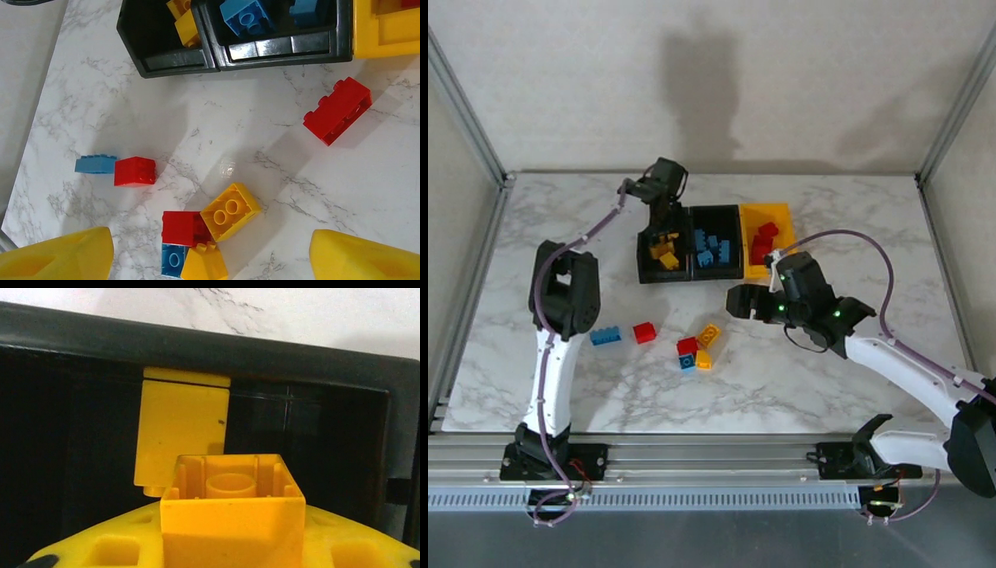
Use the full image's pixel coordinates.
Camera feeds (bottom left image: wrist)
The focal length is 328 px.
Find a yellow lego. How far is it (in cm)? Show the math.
Position in the image: (231, 540)
Edge pixels: (163, 539), (302, 539)
Span in the image = 302 - 163 = 139 px
Physical span: about 3.1 cm
Distance = focal length * physical span / span in the image = 328 * 3.1 / 139 = 7.3 cm
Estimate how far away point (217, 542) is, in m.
0.070
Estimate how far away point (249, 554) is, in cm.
7.1
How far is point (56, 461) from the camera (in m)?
0.133
